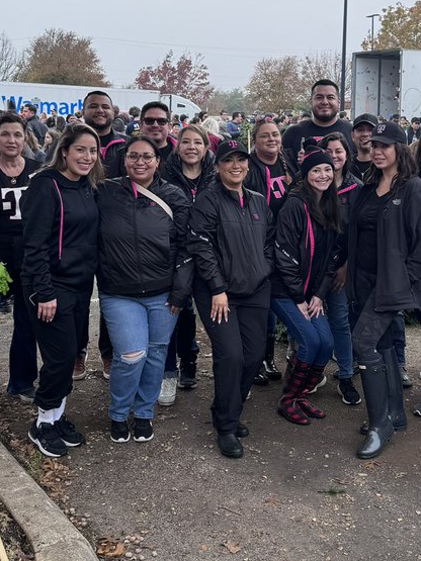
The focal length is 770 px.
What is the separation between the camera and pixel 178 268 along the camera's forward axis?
183 inches

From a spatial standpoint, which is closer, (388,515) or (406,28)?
(388,515)

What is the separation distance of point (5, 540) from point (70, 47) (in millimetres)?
46227

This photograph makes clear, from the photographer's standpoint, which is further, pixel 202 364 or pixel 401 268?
pixel 202 364

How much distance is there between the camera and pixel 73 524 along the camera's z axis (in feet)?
12.4

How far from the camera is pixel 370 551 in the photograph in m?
3.61

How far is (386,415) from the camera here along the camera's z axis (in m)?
4.62

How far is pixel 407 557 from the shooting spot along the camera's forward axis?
3.56m

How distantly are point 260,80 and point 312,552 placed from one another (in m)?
64.1

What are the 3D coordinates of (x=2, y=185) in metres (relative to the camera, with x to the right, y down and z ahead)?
(-1.36, -0.63, 5.11)

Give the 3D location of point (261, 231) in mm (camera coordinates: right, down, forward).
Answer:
(321, -307, 4772)

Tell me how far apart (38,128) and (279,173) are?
11307 millimetres

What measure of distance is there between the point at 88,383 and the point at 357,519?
2.56 meters

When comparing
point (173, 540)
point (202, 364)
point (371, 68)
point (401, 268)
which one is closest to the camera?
point (173, 540)

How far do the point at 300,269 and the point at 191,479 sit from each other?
4.77ft

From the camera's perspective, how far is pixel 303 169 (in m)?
5.00

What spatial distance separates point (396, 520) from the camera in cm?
386

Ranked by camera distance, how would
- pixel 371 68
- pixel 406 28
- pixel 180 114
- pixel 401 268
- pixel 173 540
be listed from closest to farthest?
pixel 173 540 < pixel 401 268 < pixel 371 68 < pixel 180 114 < pixel 406 28

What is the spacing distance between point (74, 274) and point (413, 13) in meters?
49.5

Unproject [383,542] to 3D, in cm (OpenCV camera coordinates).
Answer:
(81, 120, 368)

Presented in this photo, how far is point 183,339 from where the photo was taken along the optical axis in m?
5.74

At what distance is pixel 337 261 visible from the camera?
5.11 metres
